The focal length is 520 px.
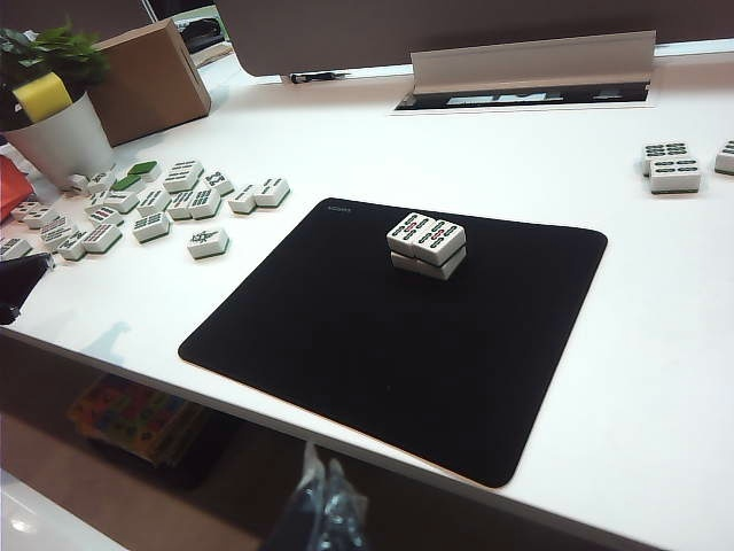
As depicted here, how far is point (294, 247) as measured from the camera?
640 mm

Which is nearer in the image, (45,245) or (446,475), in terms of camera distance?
(446,475)

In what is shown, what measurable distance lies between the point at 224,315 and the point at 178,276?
0.416ft

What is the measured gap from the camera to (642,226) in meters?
0.516

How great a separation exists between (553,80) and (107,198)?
726 millimetres

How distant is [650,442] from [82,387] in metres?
1.819

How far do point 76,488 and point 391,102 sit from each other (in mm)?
1339

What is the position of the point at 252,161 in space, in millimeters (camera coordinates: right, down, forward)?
(-199, -186, 863)

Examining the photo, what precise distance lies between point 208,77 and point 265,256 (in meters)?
0.831

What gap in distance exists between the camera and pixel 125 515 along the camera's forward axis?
133.1 centimetres

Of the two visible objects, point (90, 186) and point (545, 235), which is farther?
point (90, 186)

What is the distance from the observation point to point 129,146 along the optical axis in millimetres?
1068

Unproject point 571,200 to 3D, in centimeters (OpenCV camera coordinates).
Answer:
(21.8, -8.1, 57.6)

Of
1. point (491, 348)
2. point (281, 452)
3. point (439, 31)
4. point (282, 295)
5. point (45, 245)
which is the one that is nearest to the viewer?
point (491, 348)

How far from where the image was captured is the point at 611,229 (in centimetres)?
52.5

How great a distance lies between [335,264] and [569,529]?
35.2 centimetres

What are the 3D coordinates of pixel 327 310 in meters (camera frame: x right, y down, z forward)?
(-0.048, 0.038, 0.539)

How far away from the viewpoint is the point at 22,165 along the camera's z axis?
44.59 inches

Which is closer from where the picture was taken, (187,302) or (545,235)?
(545,235)

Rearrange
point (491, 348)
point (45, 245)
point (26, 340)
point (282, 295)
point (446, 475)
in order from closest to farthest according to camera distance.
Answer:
point (446, 475), point (491, 348), point (282, 295), point (26, 340), point (45, 245)

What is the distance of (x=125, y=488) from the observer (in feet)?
4.574

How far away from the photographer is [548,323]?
45.4 cm

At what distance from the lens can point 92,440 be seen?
1.472m
